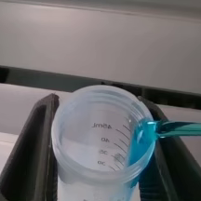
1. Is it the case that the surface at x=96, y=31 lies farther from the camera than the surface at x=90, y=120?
Yes.
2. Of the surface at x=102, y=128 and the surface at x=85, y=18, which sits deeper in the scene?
The surface at x=85, y=18 is the more distant one.
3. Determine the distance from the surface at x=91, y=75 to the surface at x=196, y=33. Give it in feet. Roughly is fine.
I'd say 2 feet.
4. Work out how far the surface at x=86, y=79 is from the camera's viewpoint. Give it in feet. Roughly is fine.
The depth is 5 feet.
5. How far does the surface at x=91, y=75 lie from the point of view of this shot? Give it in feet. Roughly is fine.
5 feet, roughly.
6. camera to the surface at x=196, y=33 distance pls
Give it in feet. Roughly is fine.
Roughly 5 feet from the viewpoint.
